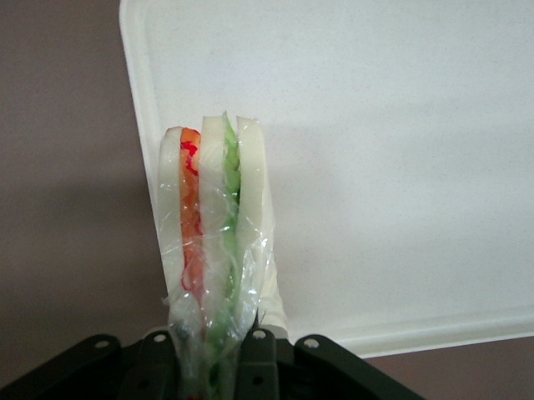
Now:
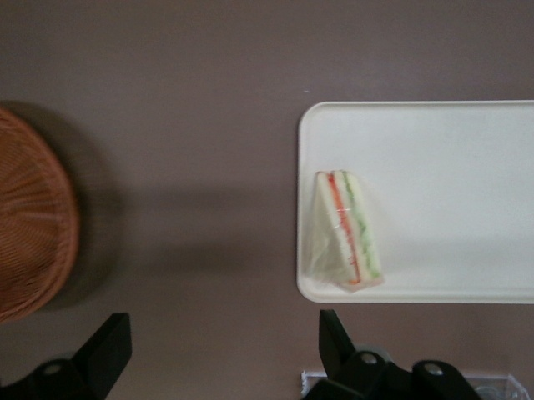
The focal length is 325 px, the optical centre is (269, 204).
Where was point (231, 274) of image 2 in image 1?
[48, 345]
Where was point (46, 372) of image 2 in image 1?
on the gripper
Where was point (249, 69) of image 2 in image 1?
out of view
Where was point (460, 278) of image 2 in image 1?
[474, 299]
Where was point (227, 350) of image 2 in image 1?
out of view
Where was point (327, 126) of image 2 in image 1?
[186, 23]
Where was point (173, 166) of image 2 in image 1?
out of view
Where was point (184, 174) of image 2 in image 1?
out of view
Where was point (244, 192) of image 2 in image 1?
[40, 182]
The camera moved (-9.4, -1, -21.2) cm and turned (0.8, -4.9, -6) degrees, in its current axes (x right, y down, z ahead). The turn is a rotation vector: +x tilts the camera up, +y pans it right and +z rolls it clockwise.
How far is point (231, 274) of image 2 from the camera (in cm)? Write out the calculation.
In image 1: (48, 345)
Lens distortion: small
Without the rotation = (48, 345) rotated by (-0.8, 4.9, 6) degrees = (73, 321)
Disparity in x = 73 - 231 = -158 px
Pixels from centre = 73 - 269 = -196 px
Depth = (focal length × move right - pixels from centre × move ahead) / disparity = (325 × (-9.4) - (-196) × (-21.2)) / (-158) = (-3055 - 4155.2) / (-158) = -7210.2 / (-158) = 45.6 cm
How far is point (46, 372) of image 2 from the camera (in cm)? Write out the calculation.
In image 1: it moves with the camera, so can't triangulate
Depth ≈ 9.4 cm
